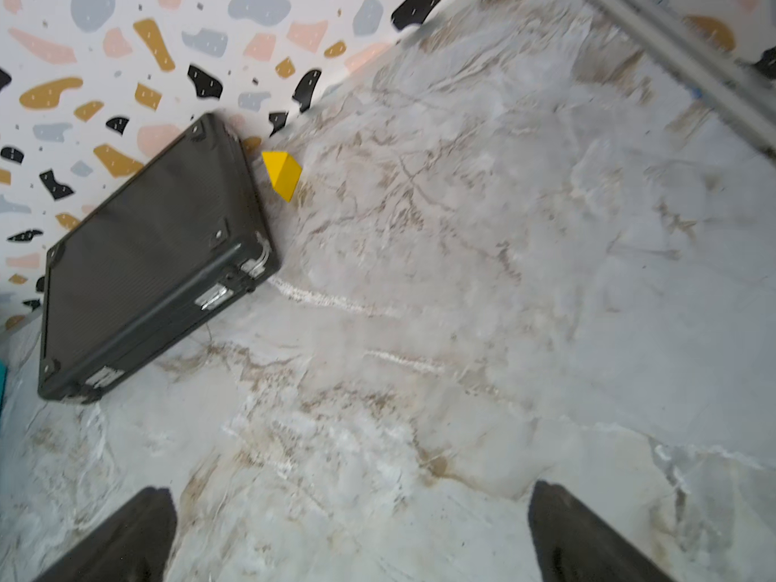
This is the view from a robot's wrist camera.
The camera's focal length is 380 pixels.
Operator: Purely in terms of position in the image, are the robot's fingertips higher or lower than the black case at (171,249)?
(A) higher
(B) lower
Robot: (B)
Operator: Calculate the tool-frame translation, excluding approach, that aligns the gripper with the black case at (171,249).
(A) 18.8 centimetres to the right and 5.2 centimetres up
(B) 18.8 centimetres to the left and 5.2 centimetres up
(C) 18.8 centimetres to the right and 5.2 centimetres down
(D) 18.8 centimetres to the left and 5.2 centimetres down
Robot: (D)
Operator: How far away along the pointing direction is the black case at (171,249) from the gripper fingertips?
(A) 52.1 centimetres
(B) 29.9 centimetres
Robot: (B)
